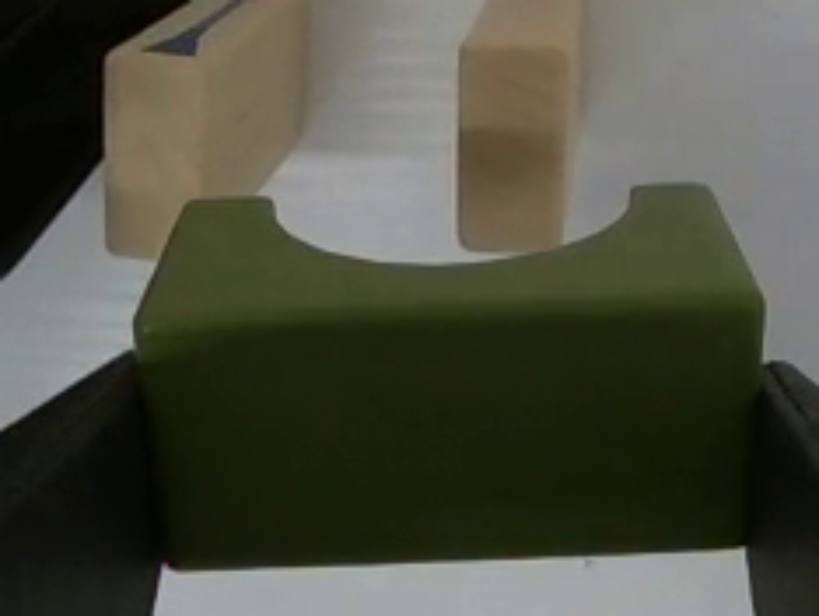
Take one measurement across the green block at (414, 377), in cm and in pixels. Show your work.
Physical span ≈ 5.9 cm
Opposite edges: (142, 386), (761, 366)
Span in pixels = √((761 - 142)² + (386 - 366)²) = 619 px
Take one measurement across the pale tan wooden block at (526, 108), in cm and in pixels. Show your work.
Physical span ≈ 1.6 cm
Opposite edges: (460, 108), (579, 108)
Span in pixels = 579 - 460 = 119 px
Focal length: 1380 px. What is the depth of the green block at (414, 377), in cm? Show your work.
Depth = focal length · physical span / span in pixels = 1380 · 5.9 / 619 = 13.2 cm
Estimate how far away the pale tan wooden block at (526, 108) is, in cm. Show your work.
Depth = focal length · physical span / span in pixels = 1380 · 1.6 / 119 = 18.6 cm
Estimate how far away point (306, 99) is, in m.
0.242
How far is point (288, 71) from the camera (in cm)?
22.7
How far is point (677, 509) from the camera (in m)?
0.138
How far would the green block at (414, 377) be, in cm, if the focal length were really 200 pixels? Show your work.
Depth = focal length · physical span / span in pixels = 200 · 5.9 / 619 = 1.9 cm
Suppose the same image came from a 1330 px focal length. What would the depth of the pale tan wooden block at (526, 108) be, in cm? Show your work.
Depth = focal length · physical span / span in pixels = 1330 · 1.6 / 119 = 17.9 cm
